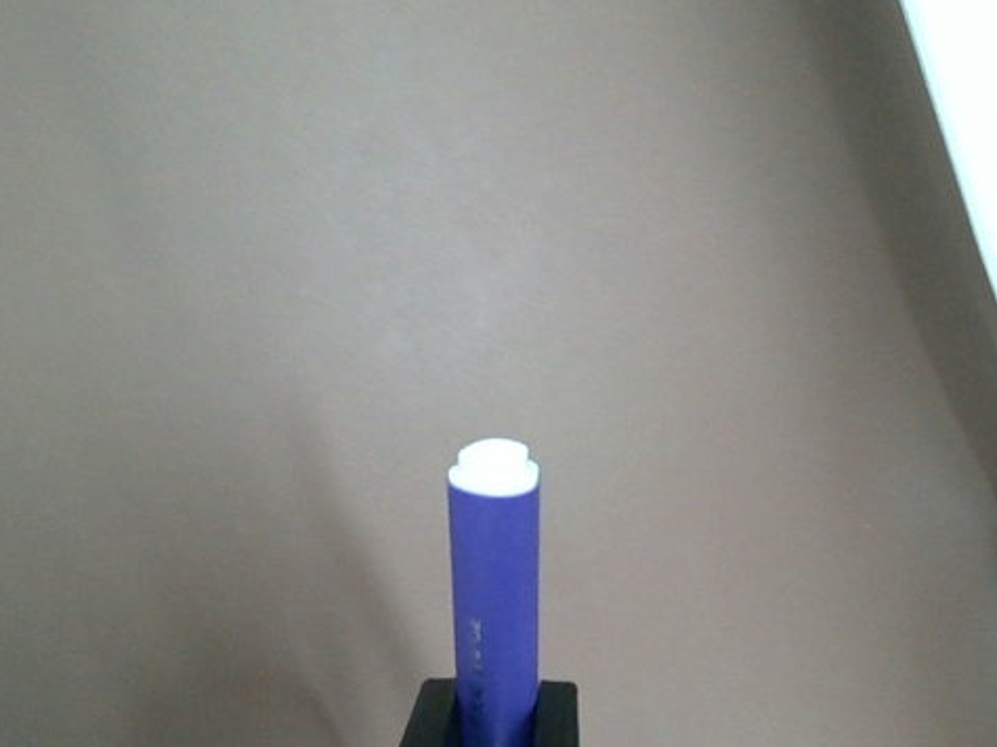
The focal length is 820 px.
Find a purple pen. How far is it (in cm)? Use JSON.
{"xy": [492, 479], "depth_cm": 13.0}
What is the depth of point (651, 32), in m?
0.405
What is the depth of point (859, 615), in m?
0.440
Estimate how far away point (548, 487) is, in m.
0.402
